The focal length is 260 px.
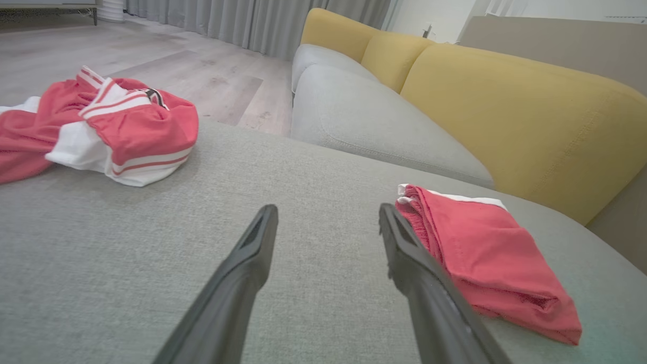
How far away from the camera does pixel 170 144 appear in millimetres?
235

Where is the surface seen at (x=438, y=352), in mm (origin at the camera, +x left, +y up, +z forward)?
(-27, -41, 59)

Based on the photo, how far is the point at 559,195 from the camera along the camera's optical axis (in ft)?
2.213

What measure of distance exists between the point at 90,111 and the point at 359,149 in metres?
0.495

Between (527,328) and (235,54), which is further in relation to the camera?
(235,54)

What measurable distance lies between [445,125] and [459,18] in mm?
1122

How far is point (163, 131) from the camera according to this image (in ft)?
0.759

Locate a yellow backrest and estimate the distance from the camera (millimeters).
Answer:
(518, 120), 764 millimeters

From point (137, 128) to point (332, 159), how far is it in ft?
0.822

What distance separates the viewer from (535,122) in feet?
2.327

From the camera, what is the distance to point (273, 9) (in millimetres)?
3178

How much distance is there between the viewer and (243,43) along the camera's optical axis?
3322 millimetres

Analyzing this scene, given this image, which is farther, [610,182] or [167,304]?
[610,182]

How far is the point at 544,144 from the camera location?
67.3cm

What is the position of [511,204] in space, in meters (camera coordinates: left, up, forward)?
(-0.355, -0.042, 0.475)

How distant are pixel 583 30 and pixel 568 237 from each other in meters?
1.001

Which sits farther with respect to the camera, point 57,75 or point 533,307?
point 57,75

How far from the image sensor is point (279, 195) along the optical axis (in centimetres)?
27.4
